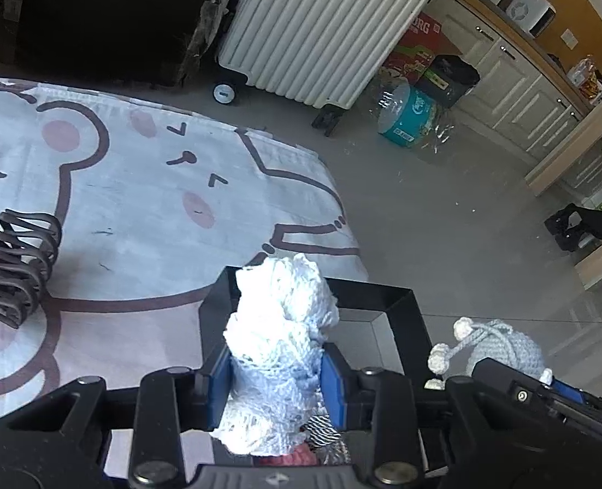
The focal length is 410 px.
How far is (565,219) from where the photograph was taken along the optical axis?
5.027ft

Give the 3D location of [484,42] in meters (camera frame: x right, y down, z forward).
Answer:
(0.735, -0.801, 1.360)

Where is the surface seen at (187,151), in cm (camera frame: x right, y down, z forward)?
(-13.1, -10.9, 45.5)

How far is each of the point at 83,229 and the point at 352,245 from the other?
31.5cm

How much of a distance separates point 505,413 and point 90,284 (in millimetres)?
313

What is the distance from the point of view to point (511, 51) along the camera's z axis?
1.403m

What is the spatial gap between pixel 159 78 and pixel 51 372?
660 millimetres

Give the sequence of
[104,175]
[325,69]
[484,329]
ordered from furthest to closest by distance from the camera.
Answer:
[325,69], [104,175], [484,329]

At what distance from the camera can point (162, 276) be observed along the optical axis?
13.52 inches

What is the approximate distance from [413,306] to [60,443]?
1.197ft

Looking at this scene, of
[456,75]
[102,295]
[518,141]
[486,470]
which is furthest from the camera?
[518,141]

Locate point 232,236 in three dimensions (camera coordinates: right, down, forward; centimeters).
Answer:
(-6.9, -0.8, 41.3)

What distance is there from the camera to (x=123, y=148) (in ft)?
1.341

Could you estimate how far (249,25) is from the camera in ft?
2.440

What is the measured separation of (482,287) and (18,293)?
99.1cm

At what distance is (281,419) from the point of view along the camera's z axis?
0.131 m

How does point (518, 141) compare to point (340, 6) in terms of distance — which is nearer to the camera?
point (340, 6)

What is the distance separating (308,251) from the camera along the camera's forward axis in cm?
45.6

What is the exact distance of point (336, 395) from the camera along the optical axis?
0.356 ft

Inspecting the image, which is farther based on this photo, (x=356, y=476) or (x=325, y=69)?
(x=325, y=69)

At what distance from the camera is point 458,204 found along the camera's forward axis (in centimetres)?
116.0

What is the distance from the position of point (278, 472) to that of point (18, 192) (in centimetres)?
37.1

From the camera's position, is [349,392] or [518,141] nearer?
[349,392]
